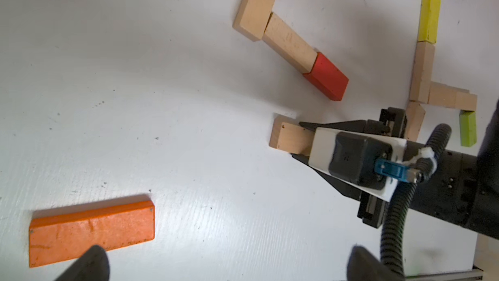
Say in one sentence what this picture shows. A black robot gripper is at a small wooden block on a white surface, with other wooden and coloured blocks around it.
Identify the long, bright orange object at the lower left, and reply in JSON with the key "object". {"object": "block"}
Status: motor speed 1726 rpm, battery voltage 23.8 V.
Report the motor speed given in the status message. The motor speed is 1726 rpm.
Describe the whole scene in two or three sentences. A robot arm with a black gripper and a ribbed black hose reaches in from the right over a scuffed white surface, its fingers around a small wooden block. Plain wooden blocks and a red one form a line near the top, and more wooden, yellow and green blocks are arranged at the upper right. A long orange block lies by itself at the lower left.
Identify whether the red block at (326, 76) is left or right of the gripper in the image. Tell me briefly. Should be right.
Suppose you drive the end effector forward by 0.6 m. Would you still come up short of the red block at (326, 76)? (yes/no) no
